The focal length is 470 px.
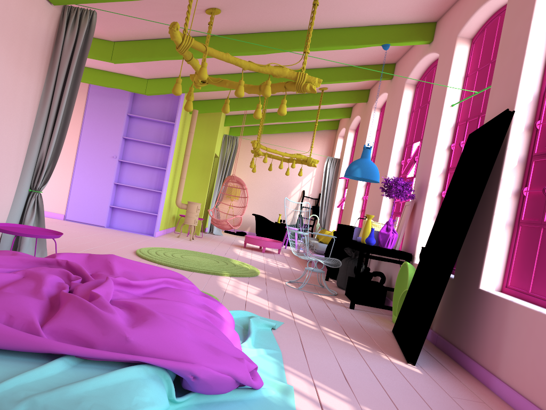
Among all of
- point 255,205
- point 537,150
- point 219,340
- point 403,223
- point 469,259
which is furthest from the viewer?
point 255,205

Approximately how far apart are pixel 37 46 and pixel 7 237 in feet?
6.33

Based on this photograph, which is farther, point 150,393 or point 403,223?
point 403,223

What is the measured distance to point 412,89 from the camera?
796cm

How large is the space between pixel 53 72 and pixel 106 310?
3.63m

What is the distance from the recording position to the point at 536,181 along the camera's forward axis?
13.0ft

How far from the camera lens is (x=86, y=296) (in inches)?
103

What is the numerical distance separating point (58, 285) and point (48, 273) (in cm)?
26

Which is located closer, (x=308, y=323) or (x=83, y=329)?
(x=83, y=329)

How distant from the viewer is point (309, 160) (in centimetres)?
1040

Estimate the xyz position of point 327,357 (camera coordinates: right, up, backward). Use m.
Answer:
(0.42, -1.14, -3.66)

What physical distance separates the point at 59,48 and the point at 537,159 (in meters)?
4.75

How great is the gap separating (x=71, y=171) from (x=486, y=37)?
774cm

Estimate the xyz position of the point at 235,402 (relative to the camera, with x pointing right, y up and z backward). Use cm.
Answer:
(-20, -103, -254)

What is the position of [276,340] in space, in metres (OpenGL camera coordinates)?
(0.03, -1.06, -3.88)

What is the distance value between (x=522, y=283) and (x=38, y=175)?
475 cm

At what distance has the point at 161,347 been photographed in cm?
223

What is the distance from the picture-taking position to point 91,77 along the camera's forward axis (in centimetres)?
868

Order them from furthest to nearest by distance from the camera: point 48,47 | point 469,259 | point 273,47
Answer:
point 273,47, point 48,47, point 469,259

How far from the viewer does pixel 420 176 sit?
6245mm

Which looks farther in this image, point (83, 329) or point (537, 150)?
point (537, 150)

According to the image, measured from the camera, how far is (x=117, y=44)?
6690 millimetres

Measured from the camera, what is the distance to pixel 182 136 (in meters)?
10.5
